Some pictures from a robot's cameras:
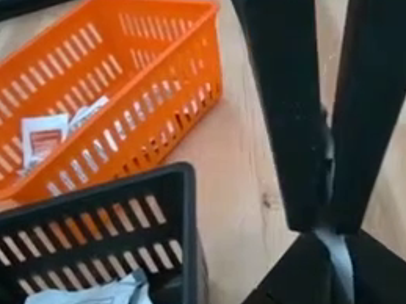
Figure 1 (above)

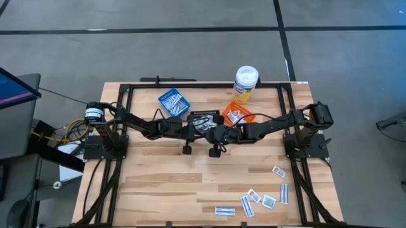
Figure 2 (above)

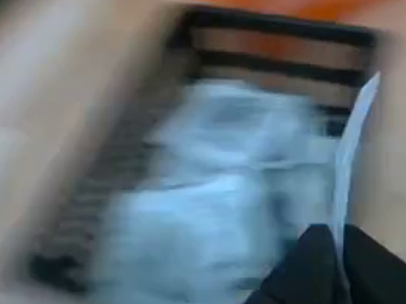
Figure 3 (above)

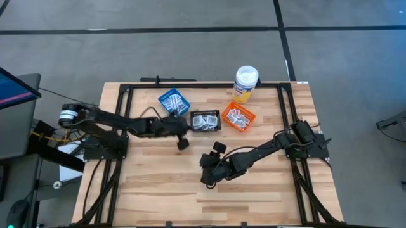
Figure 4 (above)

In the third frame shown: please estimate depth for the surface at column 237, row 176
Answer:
Roughly 23.2 centimetres from the viewpoint.
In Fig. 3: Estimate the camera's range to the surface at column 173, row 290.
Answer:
Depth: 21.8 centimetres.
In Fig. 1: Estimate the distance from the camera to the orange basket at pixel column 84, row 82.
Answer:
Somewhere near 35.9 centimetres.
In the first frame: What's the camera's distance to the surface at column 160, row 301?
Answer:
That's 22.0 centimetres.
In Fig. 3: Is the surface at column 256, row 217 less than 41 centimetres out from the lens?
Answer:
Yes.
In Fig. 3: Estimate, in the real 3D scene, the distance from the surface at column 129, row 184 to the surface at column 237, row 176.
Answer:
The distance is about 5.2 centimetres.
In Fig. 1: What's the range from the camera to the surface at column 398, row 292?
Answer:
Its depth is about 6.9 centimetres.
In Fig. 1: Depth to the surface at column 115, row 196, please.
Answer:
20.9 centimetres from the camera.
